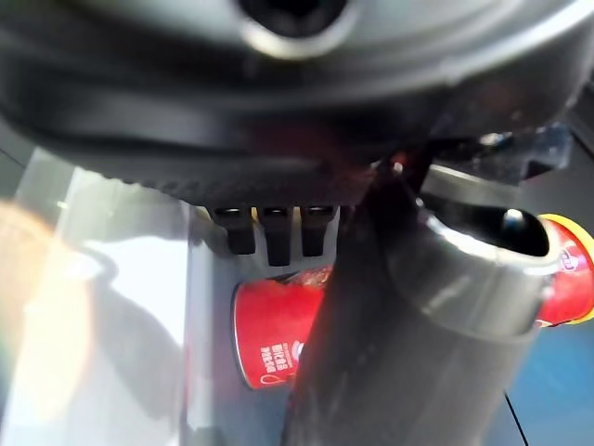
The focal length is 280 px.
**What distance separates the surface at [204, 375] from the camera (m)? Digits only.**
0.102

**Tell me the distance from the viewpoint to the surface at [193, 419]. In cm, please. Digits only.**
9.4

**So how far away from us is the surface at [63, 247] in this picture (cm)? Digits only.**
10.3

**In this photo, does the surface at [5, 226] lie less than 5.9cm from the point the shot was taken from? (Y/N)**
N

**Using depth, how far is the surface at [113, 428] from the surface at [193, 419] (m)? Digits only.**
0.023

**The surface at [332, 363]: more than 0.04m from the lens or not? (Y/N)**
Y

